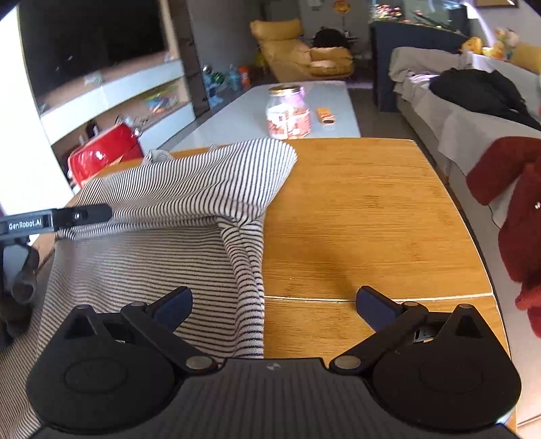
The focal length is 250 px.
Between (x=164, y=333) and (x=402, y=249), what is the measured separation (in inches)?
6.93

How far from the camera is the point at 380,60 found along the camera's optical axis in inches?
67.05

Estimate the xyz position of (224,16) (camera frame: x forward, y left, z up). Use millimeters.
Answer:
(3082, 845, 3635)

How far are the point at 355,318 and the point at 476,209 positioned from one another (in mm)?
903

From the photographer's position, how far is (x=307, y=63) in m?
1.78

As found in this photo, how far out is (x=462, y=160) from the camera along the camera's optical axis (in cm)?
77.5

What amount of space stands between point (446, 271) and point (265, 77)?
205.78 inches

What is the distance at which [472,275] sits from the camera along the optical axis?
14.7 cm

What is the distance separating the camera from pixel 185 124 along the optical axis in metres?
2.41

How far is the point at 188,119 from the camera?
2448 mm

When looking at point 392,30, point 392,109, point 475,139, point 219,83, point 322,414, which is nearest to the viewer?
point 322,414

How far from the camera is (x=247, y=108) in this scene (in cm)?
102.7

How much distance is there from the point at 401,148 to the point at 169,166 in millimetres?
302

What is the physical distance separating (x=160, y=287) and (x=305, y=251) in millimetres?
115

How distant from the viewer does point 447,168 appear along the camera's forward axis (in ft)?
3.21

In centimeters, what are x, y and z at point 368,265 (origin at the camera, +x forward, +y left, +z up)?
(17.5, -6.9, -2.6)

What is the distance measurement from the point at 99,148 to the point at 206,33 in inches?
134.47

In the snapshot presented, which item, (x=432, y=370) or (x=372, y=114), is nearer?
(x=432, y=370)

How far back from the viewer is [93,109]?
1321mm

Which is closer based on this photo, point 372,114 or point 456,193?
point 456,193

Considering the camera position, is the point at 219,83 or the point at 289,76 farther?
the point at 219,83

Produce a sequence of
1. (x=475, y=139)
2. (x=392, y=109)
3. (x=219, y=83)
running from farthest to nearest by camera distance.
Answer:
(x=219, y=83)
(x=392, y=109)
(x=475, y=139)

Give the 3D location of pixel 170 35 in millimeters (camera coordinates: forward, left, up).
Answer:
(1902, 1089, 2047)
